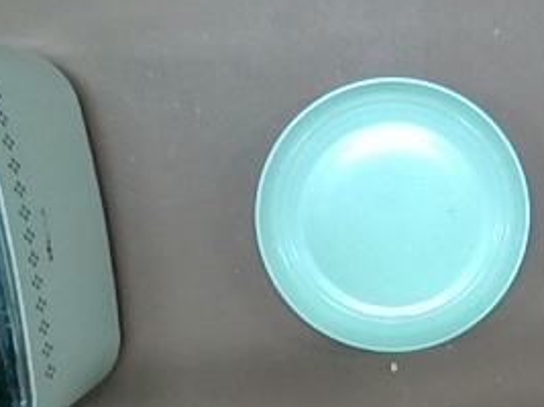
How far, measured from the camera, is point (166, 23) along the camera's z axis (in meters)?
0.603

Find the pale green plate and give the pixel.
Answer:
[392, 212]

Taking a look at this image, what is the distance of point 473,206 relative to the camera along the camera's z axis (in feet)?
1.877

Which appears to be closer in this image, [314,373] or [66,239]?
[66,239]

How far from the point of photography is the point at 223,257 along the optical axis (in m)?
0.607

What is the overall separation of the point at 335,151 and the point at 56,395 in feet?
0.825

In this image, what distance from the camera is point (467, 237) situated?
0.575 metres

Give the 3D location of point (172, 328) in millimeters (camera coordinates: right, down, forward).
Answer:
(-75, 96, 615)

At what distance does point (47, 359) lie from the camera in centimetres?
47.1

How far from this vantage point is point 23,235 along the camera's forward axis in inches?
18.27

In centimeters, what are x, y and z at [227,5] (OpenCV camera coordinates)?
(-3.0, -14.2, 59.7)

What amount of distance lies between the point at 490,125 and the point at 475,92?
0.037 metres

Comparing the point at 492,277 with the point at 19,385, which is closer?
the point at 19,385

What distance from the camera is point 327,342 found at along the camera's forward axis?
601 millimetres

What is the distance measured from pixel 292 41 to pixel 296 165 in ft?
0.297

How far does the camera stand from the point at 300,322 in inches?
23.75

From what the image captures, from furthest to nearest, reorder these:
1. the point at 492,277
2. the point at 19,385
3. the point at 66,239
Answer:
the point at 492,277 > the point at 66,239 > the point at 19,385

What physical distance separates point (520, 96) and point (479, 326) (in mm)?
176
